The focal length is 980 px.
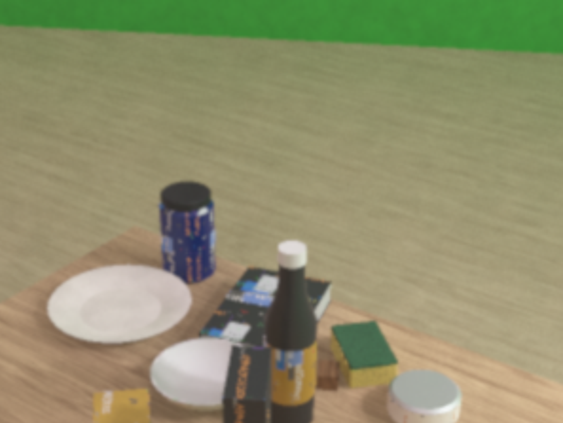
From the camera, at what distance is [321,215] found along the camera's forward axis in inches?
115.13

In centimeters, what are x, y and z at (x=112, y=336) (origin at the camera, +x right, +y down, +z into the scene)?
(-22.3, 16.5, 128.5)

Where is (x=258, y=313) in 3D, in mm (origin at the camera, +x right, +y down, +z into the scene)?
(-30, 136, 1302)

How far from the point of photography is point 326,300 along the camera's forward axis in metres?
1.375

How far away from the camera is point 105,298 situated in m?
1.382

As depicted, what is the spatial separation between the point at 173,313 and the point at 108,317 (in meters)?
0.090

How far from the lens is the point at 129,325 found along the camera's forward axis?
52.12 inches

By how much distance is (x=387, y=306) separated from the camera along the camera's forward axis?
8.167ft

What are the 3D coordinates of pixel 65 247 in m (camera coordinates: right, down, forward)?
(-0.606, 0.100, 2.738)

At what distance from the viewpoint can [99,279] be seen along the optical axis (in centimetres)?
141.3

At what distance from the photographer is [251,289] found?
1.357 metres

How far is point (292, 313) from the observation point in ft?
3.515

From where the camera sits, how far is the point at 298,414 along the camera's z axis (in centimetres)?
112.9
